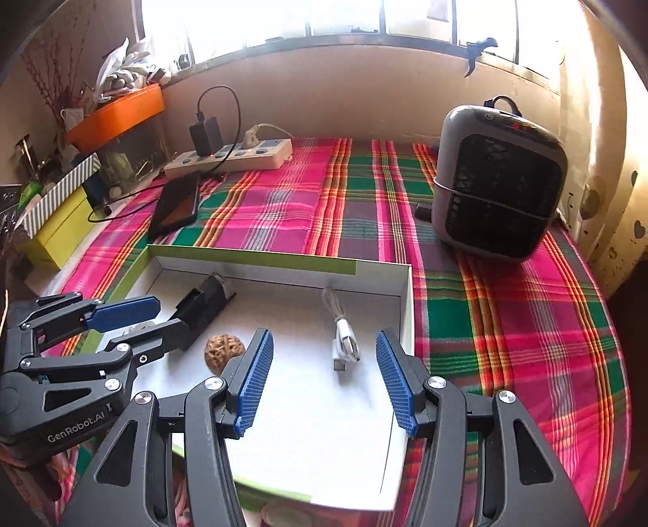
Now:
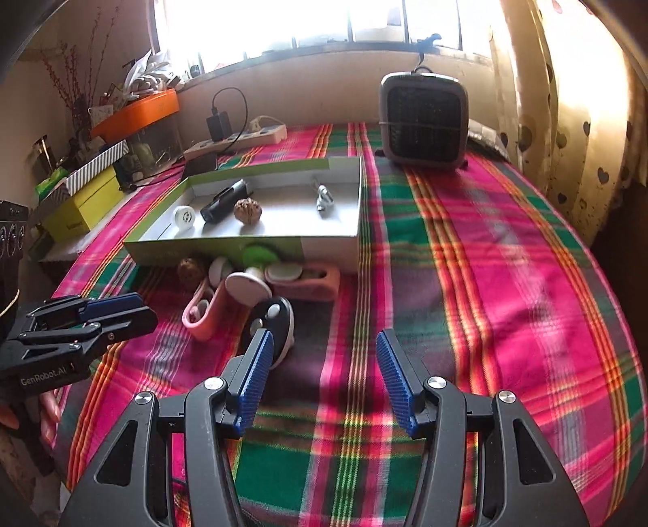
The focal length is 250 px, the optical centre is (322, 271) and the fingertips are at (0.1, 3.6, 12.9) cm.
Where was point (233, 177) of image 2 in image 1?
[207, 258]
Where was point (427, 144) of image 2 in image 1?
[500, 232]
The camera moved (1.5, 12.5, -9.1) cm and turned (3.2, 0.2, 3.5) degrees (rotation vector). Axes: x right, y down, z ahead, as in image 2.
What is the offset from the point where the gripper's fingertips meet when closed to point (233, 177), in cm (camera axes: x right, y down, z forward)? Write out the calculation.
Match in image 1: (207, 258)
Lens distortion: too large to triangulate
Depth ≈ 28.3 cm
Right of the camera ≈ -11.1 cm
Down from the camera ≈ -11.8 cm
From the fingertips = (right, down, depth) - fingertips = (-11.1, -11.8, 28.3) - (0.1, 3.6, 12.9) = (-11.2, -15.4, 15.4) cm
Would closing now pinch that exact spot? no
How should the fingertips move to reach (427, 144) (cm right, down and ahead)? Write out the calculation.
Match in image 1: (500, 232)
Lens distortion: too large to triangulate
Depth ≈ 26.2 cm
Right of the camera ≈ 13.1 cm
Down from the camera ≈ -15.8 cm
From the fingertips = (right, down, depth) - fingertips = (13.1, -15.8, 26.2) - (0.1, 3.6, 12.9) = (13.0, -19.4, 13.3) cm
Would closing now pinch that exact spot? no
